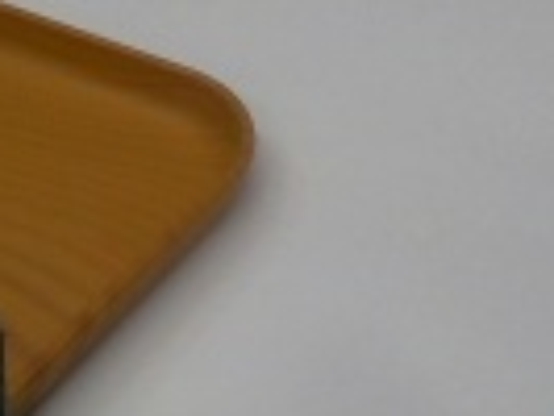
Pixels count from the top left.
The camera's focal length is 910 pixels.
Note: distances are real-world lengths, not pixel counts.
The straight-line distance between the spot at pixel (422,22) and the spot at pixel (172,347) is 155 mm.
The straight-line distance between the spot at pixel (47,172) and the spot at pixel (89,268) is 37 mm.
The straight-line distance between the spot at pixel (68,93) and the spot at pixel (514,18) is 146 mm.
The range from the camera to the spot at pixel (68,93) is 254 mm.
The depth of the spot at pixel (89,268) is 204 mm.
